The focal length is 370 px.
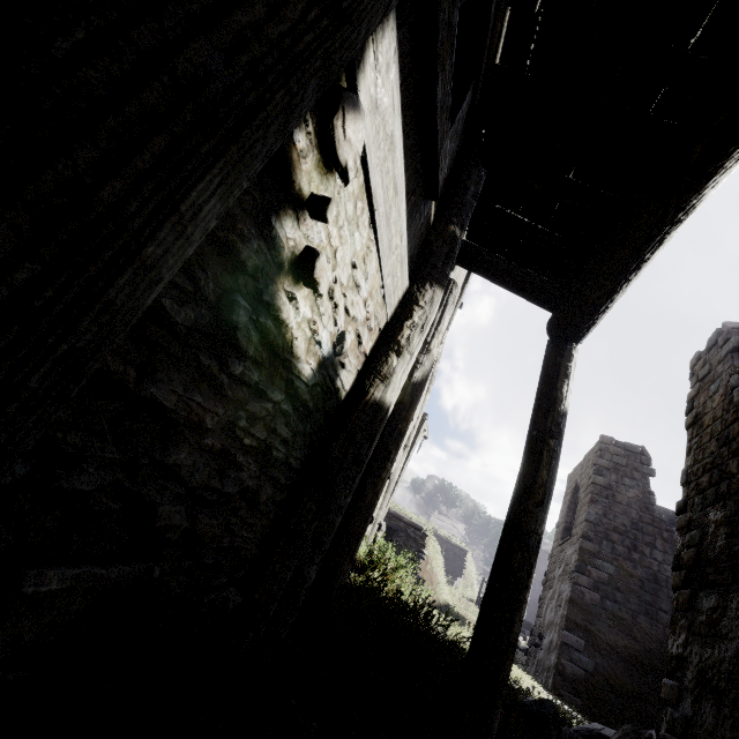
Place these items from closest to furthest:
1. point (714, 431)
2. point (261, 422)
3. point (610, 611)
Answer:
1. point (261, 422)
2. point (714, 431)
3. point (610, 611)

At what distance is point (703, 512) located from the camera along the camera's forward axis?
26.1ft

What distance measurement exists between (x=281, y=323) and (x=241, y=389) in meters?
0.35

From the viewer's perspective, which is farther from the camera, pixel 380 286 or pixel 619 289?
pixel 619 289

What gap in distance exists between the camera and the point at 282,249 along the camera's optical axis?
1.52m

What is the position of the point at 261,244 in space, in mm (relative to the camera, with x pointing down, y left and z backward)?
(-470, 405, -1386)

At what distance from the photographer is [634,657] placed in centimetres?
1280

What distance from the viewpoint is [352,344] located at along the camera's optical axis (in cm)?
262

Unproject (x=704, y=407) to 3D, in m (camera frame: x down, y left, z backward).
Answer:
(0.95, -8.51, -9.38)

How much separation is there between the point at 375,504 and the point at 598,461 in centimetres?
1564

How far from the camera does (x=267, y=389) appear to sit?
1.79 meters

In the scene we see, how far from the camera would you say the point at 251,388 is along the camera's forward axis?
5.46ft

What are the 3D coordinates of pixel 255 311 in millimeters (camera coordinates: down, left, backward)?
(-237, 463, -1503)

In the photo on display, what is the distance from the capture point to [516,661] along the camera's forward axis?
18.3 meters

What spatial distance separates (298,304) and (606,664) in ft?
57.5

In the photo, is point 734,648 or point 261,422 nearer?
point 261,422

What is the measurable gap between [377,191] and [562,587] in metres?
18.4

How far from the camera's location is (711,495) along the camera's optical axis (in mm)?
7844

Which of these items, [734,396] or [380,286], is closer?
[380,286]

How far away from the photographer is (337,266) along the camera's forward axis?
2.04 m

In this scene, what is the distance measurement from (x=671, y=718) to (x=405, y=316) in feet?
30.7

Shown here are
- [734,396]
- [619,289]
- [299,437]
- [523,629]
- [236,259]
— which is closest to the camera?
[236,259]

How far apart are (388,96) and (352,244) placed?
0.72 metres
